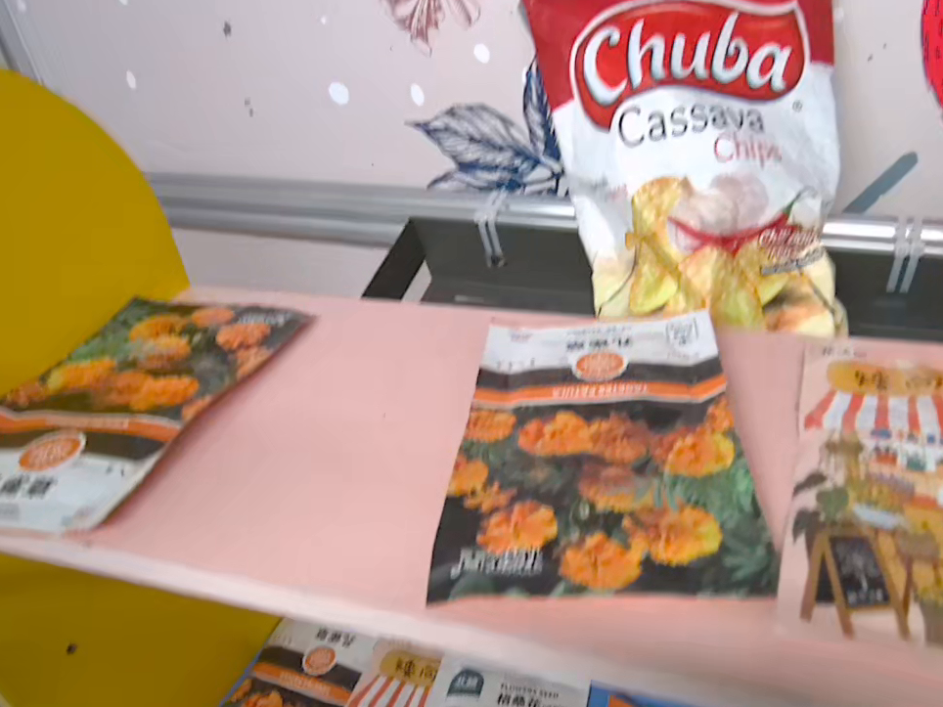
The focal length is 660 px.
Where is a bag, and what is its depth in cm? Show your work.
Location: (689, 51)
Edges: (556, 137), (836, 128)
Apparent size = sqrt((836 - 556)^2 + (137 - 128)^2) = 280 px
Real size ≈ 16.1 cm
Depth = focal length * real size / apparent size = 660 * 16.1 / 280 = 38.0 cm
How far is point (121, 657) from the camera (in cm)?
40.3
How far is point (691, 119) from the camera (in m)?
0.356
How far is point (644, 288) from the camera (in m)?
0.387
